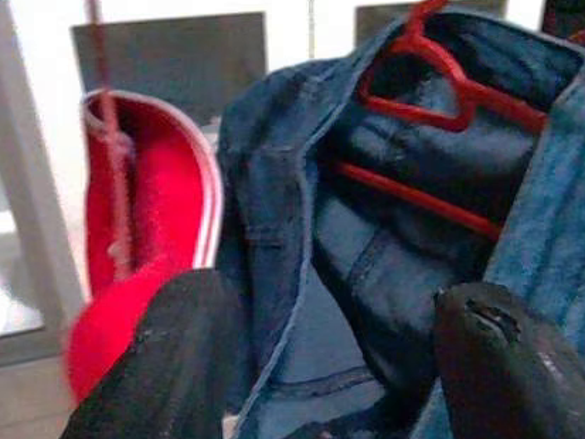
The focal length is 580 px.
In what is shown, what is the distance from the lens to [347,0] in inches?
30.86

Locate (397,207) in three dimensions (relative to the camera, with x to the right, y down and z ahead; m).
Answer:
(0.058, -0.006, 0.326)

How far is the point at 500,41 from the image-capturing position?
280 millimetres

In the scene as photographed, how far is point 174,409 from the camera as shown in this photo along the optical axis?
0.064 meters

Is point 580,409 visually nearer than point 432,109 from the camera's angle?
Yes

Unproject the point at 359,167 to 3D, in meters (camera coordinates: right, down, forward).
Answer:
(0.038, -0.029, 0.337)

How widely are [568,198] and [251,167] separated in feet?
0.586

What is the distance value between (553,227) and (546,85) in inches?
2.96

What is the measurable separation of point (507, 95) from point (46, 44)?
0.602m

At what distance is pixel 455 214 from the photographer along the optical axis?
295 millimetres

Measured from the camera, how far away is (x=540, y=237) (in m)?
0.229

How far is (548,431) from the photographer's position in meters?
0.062

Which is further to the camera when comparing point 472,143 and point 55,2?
point 55,2

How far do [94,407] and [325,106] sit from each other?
255mm

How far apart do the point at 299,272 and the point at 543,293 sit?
10.7 cm

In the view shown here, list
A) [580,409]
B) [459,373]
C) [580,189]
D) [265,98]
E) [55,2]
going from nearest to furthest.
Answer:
1. [580,409]
2. [459,373]
3. [580,189]
4. [265,98]
5. [55,2]

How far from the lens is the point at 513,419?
0.226 feet

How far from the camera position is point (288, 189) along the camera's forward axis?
302mm

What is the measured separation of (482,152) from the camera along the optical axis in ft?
0.954

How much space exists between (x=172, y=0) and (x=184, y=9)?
1.8 cm

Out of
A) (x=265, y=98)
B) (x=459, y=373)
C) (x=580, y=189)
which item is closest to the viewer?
(x=459, y=373)

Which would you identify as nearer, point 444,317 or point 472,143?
point 444,317

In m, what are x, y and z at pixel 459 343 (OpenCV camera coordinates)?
(0.025, 0.019, 0.087)
